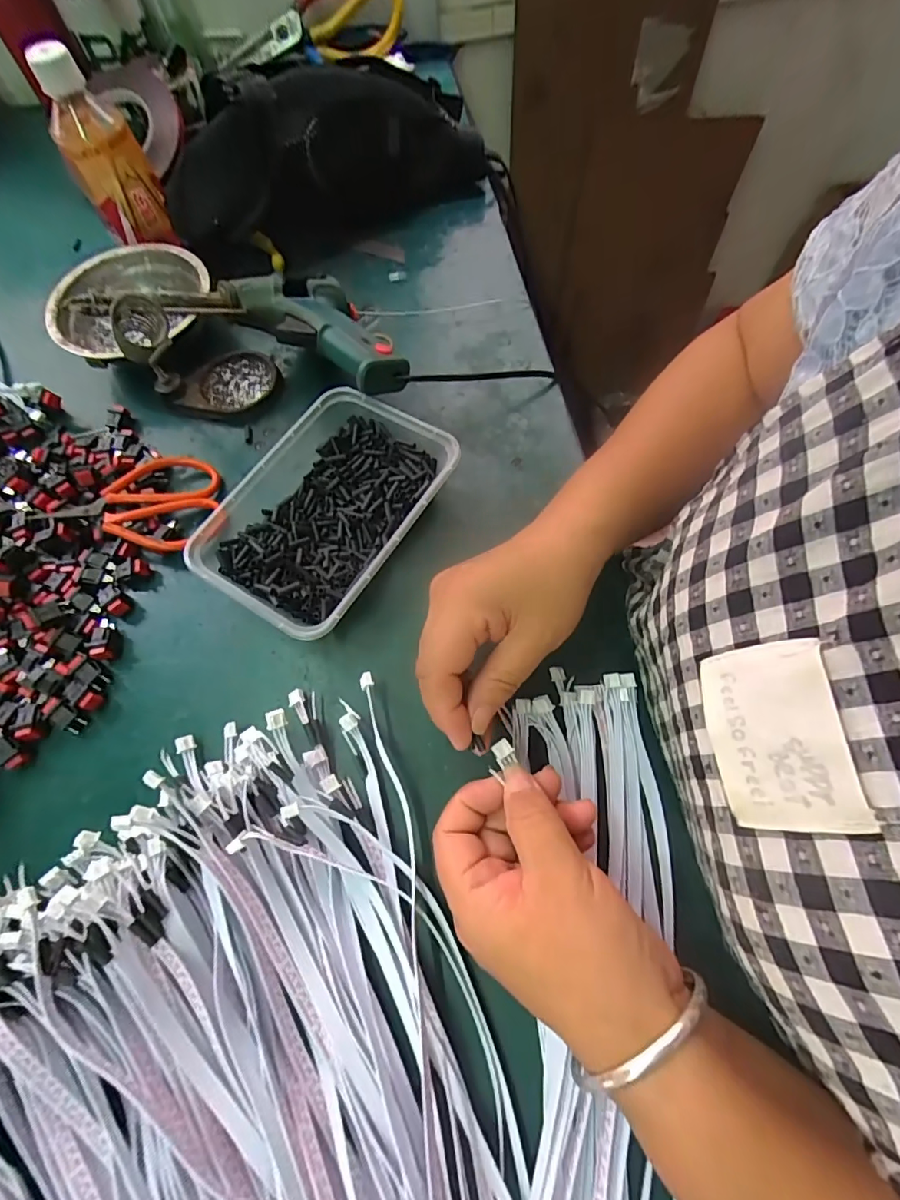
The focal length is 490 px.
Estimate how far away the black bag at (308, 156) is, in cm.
41.7
